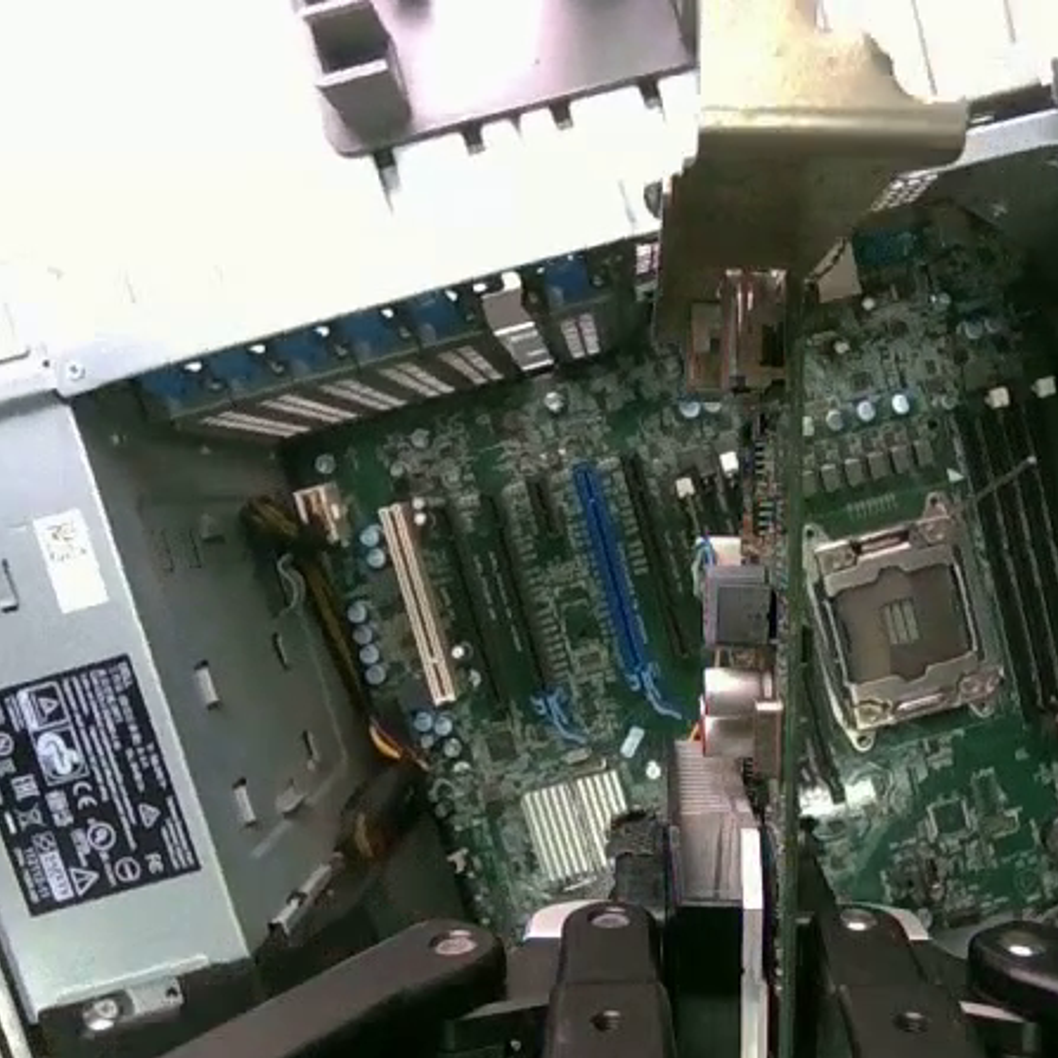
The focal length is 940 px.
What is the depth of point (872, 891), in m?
0.416
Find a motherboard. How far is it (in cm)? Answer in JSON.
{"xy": [529, 526], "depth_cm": 40.1}
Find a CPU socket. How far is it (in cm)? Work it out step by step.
Location: (902, 628)
Opposite edges: (873, 530), (924, 713)
Apparent size = √((924 - 873)² + (713 - 530)²) = 190 px
Physical size ≈ 8.3 cm
Distance from the camera = focal length · physical size / apparent size = 940 · 8.3 / 190 = 41.1 cm
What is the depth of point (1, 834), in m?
0.257
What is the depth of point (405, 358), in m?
0.297
